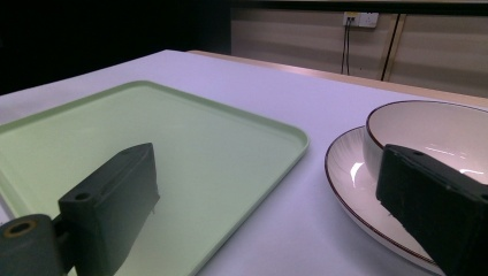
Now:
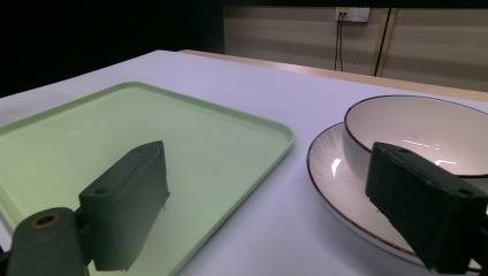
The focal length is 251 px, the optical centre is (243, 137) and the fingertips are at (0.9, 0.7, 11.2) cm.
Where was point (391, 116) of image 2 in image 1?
[414, 122]
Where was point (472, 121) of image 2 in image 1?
out of view
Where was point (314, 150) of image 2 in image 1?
[331, 154]
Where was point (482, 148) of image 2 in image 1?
out of view
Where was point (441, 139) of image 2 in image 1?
[468, 147]
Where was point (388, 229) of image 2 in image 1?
[405, 235]
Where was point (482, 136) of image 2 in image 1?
out of view
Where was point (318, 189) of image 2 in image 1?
[337, 193]
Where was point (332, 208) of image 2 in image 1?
[351, 214]
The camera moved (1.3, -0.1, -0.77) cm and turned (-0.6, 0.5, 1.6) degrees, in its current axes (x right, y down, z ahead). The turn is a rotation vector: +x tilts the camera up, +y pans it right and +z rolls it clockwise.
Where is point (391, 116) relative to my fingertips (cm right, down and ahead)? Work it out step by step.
Match in image 1: (414, 122)
Lens distortion: small
Corrected for the turn = (414, 122) rotated by (0.6, -0.5, -1.6) degrees = (410, 115)
Parallax in x = 410 - 391 = 19 px
Pixels from centre = 410 - 243 = 167 px
Depth = (focal length * move right - pixels from centre * move ahead) / parallax = (251 * 1.3 - 167 * (-0.77)) / 19 = (326.3 - (-128.59)) / 19 = 454.89 / 19 = 23.9 cm
Right of the camera = (x - centre x) * depth / focal length = (391 - 243) * 23.9 / 251 = 14.1 cm
Down from the camera = (y - centre y) * depth / focal length = (116 - 137) * 23.9 / 251 = -2.0 cm
Offset = (right, down, depth) - fingertips = (14.1, -2.0, 23.9) - (0.9, 0.7, 11.2) = (13.2, -2.7, 12.7) cm
Would closing now pinch that exact spot? no
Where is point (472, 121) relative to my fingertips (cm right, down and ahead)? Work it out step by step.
Match in image 1: out of view, so can't triangulate
Depth by eye: about 20.5 cm
Right of the camera: about 18.9 cm
Down from the camera: about -1.4 cm
Offset = (right, down, depth) - fingertips = (18.9, -1.4, 20.5) - (0.9, 0.7, 11.2) = (18.0, -2.1, 9.3) cm
Would closing now pinch that exact spot? no
